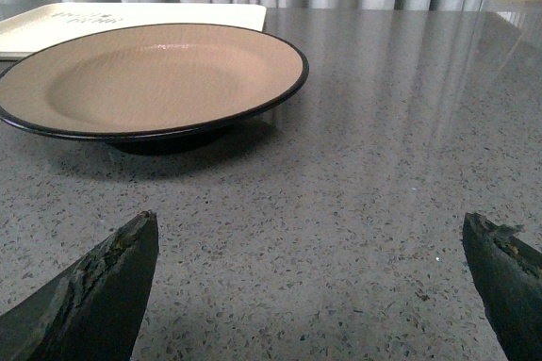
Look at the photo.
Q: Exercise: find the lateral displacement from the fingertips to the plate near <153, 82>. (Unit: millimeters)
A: 113 mm to the left
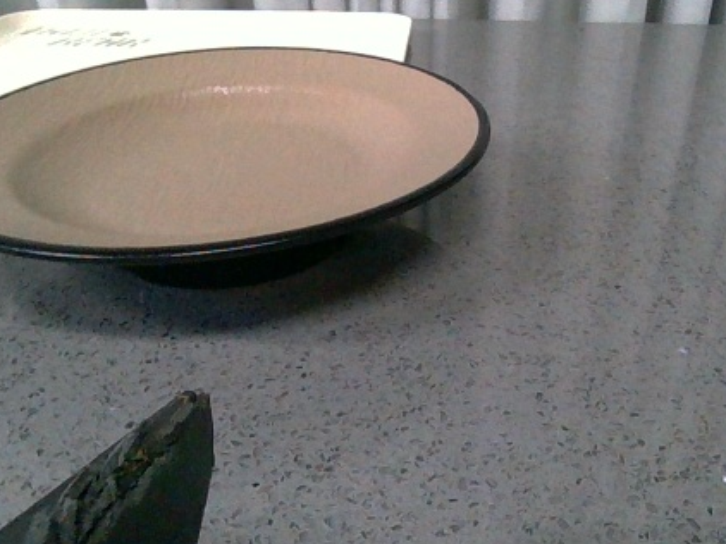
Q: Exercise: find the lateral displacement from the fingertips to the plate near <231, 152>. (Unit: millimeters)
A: 100 mm to the left
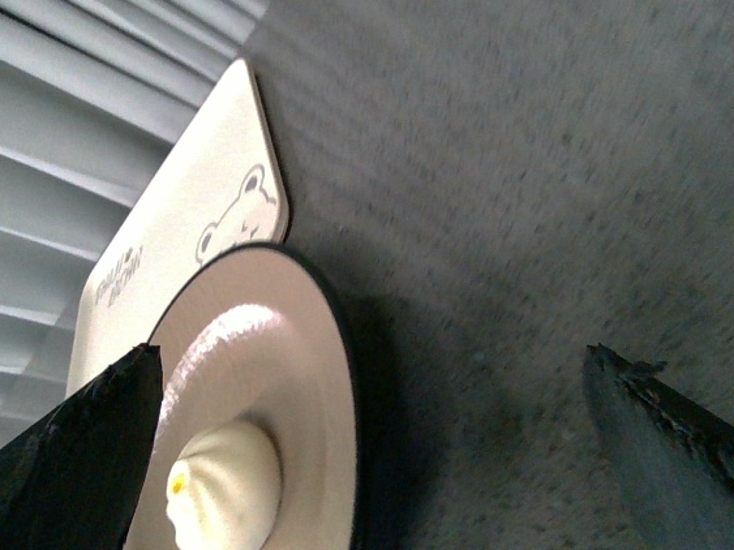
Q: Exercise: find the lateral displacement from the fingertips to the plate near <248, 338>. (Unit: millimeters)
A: 44 mm to the left
